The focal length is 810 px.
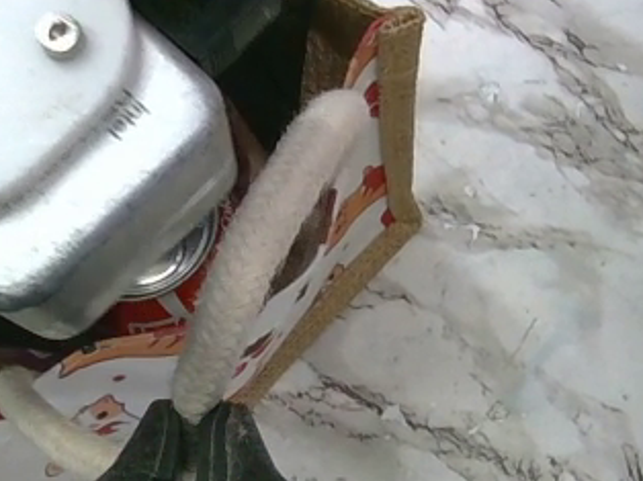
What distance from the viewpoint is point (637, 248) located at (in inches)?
14.31

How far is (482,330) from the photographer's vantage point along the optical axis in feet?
1.162

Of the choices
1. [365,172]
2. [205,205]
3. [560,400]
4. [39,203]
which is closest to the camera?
[39,203]

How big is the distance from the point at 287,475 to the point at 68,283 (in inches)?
9.90

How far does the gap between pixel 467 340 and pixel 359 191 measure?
9.7 cm

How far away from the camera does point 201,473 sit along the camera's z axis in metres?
0.104

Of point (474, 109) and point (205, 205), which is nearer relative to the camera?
point (205, 205)

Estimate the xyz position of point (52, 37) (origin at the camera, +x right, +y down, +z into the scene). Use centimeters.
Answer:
(-3.4, -2.5, 10.0)

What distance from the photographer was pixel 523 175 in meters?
0.381

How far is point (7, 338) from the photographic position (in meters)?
0.206

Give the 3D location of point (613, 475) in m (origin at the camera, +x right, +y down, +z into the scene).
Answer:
(0.116, 0.094, 0.327)

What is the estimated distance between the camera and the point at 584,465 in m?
0.329

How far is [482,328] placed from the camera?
35.5 cm

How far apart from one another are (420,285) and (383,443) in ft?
0.237

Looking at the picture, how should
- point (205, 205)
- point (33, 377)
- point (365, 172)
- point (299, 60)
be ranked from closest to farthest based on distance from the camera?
point (205, 205), point (33, 377), point (299, 60), point (365, 172)

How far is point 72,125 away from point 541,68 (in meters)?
0.338

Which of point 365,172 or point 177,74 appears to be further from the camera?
point 365,172

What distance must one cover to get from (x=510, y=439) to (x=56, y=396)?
196 mm

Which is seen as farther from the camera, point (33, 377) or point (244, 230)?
point (33, 377)

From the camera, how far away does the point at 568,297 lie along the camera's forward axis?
35.7cm

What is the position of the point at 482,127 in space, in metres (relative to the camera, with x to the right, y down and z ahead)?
(0.074, -0.052, 0.392)

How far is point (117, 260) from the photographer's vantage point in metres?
0.109
